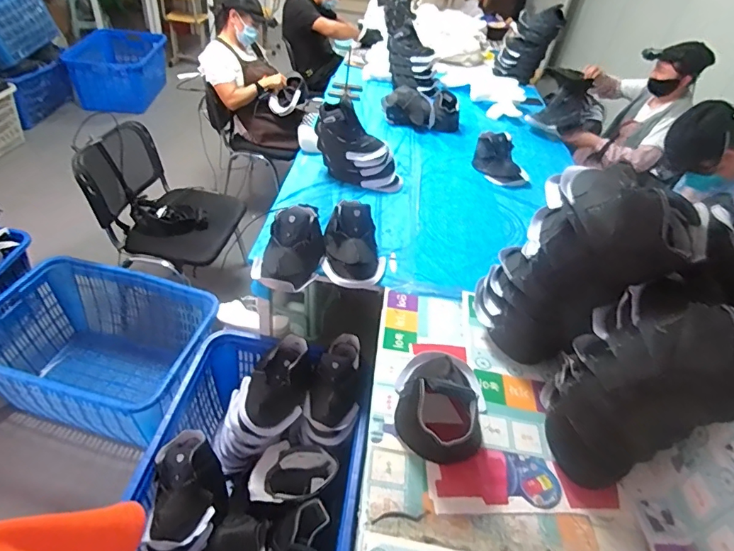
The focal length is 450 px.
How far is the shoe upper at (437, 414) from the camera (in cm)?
97.6
